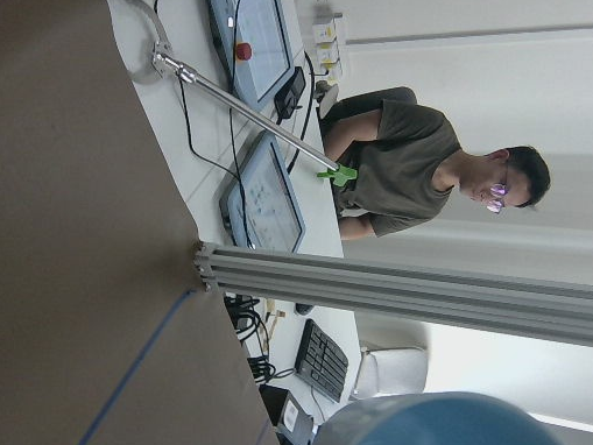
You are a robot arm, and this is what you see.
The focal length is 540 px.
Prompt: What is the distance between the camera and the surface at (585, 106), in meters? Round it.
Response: roughly 2.37 meters

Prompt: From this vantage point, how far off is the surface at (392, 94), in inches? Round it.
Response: roughly 74 inches

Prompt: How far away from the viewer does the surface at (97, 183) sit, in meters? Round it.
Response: roughly 0.52 meters

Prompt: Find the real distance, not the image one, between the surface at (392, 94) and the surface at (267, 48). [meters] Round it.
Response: roughly 0.98 meters

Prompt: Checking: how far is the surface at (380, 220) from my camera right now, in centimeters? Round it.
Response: roughly 202 centimeters

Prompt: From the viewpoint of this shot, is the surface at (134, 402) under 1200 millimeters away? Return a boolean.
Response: true

